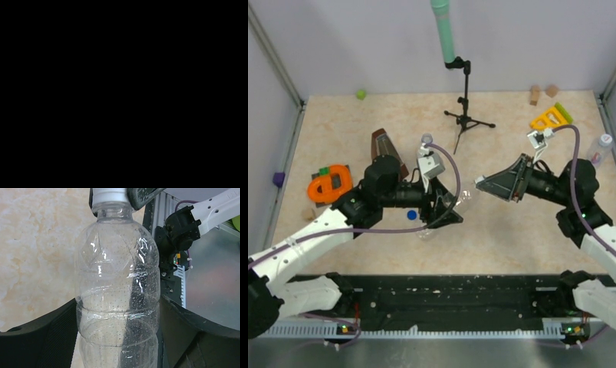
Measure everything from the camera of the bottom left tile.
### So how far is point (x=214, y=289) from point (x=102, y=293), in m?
0.54 m

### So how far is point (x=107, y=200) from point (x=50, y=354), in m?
0.09 m

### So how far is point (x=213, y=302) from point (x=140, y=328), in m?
0.49 m

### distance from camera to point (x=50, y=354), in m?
0.08 m

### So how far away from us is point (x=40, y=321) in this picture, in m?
0.09 m

